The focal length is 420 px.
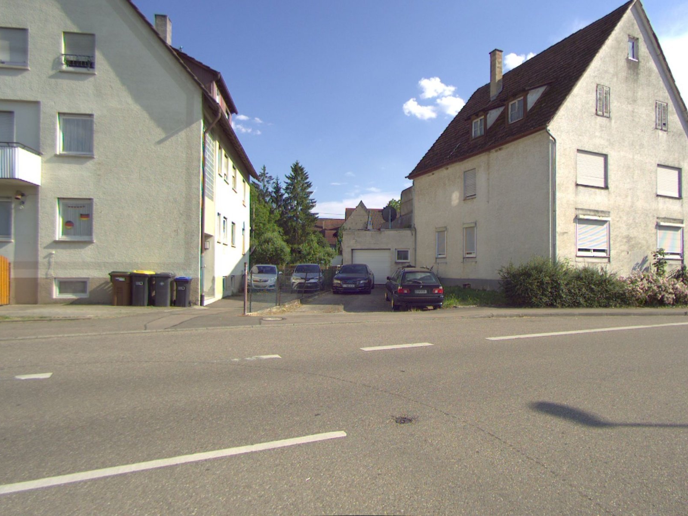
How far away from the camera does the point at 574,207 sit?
661 inches

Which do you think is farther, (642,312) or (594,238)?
(594,238)

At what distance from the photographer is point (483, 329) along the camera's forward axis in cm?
949

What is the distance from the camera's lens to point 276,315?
36.9ft

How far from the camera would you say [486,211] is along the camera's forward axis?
19.2 m

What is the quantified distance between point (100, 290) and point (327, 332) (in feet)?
30.8

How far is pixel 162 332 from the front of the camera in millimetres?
8813

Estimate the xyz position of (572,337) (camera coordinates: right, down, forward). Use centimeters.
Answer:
(469, 156, 840)

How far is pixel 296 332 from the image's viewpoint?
8.90 metres

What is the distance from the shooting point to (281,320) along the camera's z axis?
1045cm

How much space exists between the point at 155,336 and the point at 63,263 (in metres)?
8.15

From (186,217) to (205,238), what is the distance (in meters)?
2.42

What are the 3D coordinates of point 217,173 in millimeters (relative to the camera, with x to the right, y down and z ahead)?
(-5209, -3349, 17839)

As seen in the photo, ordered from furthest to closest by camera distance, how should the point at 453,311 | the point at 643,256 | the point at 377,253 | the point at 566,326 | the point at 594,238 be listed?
the point at 377,253
the point at 643,256
the point at 594,238
the point at 453,311
the point at 566,326

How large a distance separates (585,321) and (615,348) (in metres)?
3.71

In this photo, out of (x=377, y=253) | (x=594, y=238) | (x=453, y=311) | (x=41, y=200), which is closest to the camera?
(x=453, y=311)

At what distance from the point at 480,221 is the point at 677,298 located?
318 inches

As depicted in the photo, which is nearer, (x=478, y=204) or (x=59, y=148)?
(x=59, y=148)

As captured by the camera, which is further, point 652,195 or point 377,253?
point 377,253

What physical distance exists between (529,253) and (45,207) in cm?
1637

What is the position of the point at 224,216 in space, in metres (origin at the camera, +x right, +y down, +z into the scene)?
(-5.41, -1.82, 19.67)

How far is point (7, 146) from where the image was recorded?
516 inches

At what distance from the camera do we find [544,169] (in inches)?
637
